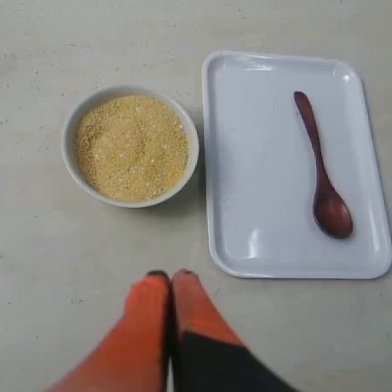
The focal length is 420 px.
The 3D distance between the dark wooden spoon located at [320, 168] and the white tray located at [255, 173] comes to 6.9 cm.
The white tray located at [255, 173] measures 19.4 cm across.
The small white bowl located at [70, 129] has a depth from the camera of 39.5 cm.
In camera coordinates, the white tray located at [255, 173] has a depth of 46.2 cm.
